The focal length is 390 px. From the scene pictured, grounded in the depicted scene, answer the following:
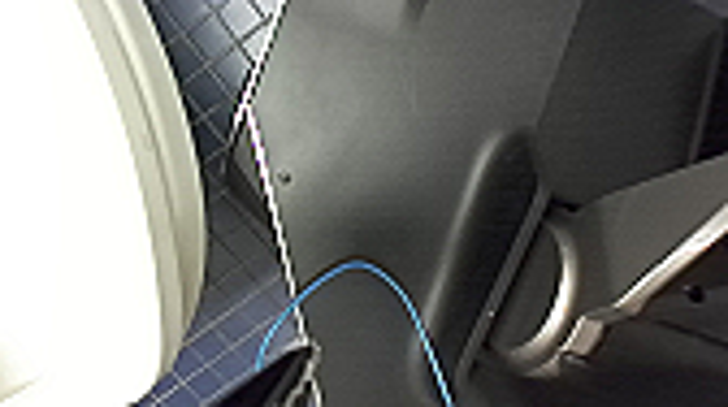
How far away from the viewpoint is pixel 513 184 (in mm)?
300

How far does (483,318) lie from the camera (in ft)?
0.970

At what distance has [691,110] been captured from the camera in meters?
0.383

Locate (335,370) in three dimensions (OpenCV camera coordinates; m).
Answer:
(-0.018, 0.128, 0.317)

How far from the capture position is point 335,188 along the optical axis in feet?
0.996

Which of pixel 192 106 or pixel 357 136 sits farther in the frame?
pixel 192 106

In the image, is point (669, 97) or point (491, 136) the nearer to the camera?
point (491, 136)

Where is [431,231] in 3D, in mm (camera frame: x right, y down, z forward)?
(60, 14, 318)

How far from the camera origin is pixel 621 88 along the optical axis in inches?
14.60

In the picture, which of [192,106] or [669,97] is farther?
[192,106]

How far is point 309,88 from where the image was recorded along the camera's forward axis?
0.295 m

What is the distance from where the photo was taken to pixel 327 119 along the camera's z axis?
299 mm

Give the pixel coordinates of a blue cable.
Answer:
(357, 266)

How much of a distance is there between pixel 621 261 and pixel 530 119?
5.66 inches

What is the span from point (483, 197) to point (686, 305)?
146mm

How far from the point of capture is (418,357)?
0.329m

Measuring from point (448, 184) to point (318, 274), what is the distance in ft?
0.420

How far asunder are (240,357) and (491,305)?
0.524m
